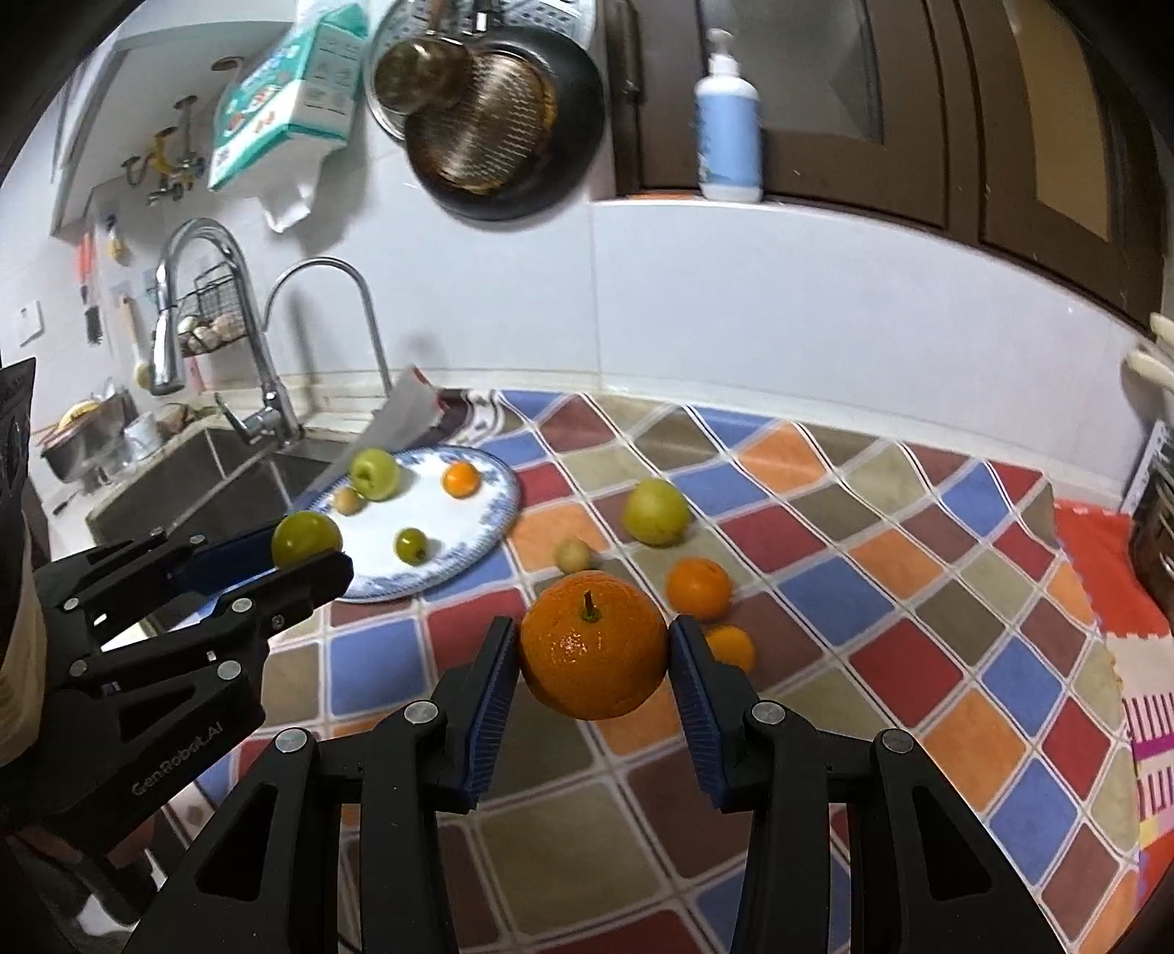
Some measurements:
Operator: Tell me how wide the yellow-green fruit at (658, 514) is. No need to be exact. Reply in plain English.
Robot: Looks like 5 cm.
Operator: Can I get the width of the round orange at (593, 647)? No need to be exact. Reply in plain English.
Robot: Somewhere near 4 cm.
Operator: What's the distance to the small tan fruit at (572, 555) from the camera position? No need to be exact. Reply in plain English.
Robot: 31 cm, roughly.
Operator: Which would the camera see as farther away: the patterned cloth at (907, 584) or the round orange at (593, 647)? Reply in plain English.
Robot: The patterned cloth is deeper.
